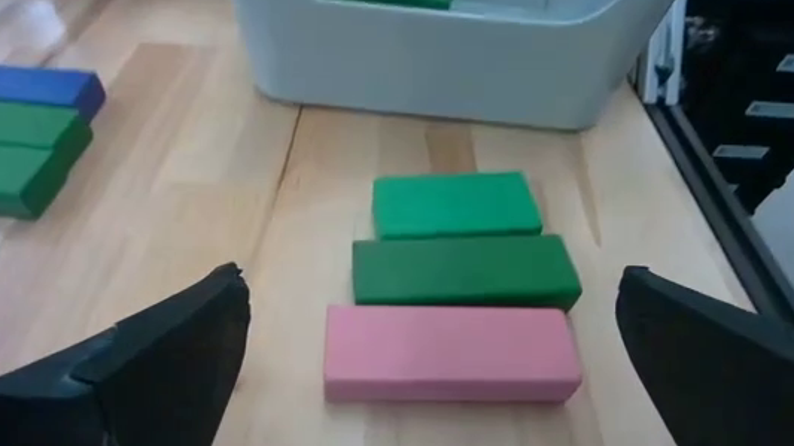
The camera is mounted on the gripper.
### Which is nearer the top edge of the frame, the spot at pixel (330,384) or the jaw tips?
The jaw tips.

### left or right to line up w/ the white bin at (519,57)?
Right.

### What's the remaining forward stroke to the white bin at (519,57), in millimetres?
116 mm.

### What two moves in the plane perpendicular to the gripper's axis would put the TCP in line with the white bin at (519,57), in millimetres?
43 mm right, then 44 mm up.

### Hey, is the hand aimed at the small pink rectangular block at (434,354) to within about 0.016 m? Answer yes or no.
No.

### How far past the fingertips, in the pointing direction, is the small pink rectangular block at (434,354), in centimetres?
2.1 cm.

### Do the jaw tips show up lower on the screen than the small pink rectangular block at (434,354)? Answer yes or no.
No.

